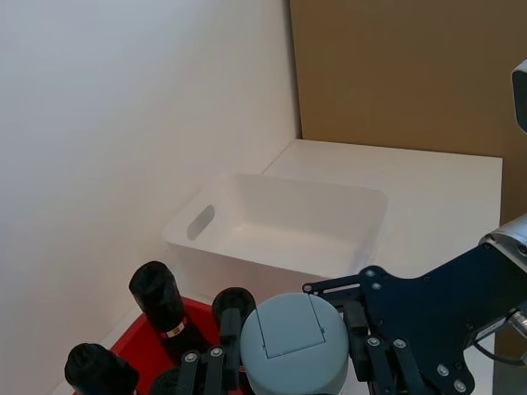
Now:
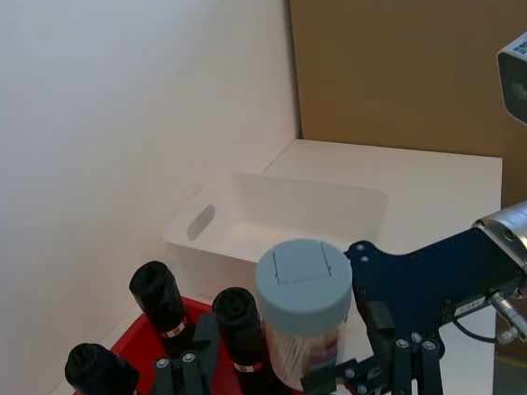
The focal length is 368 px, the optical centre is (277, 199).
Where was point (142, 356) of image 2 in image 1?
[142, 356]
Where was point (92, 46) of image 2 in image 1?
[92, 45]
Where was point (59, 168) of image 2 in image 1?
[59, 168]
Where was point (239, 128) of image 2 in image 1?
[239, 128]
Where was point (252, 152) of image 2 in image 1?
[252, 152]
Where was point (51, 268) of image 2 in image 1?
[51, 268]
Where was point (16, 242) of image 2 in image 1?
[15, 241]
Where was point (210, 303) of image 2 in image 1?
[210, 303]
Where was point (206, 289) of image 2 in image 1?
[206, 289]
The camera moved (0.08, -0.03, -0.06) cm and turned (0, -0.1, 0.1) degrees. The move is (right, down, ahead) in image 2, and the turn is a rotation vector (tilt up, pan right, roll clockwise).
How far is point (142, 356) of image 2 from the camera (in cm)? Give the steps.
In image 1: (142, 356)
Lens distortion: small
Without the rotation = (142, 356) rotated by (0, 0.1, -0.1) degrees = (143, 356)
Parallax in x = 143 − 142 = 1 px, too small to triangulate
Depth ≈ 45.7 cm
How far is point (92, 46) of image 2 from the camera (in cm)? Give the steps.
In image 1: (92, 45)
Lens distortion: small
Without the rotation = (92, 45) rotated by (0, 0.1, -0.1) degrees = (93, 45)
Parallax in x = 93 − 92 = 1 px, too small to triangulate
Depth ≈ 44.7 cm
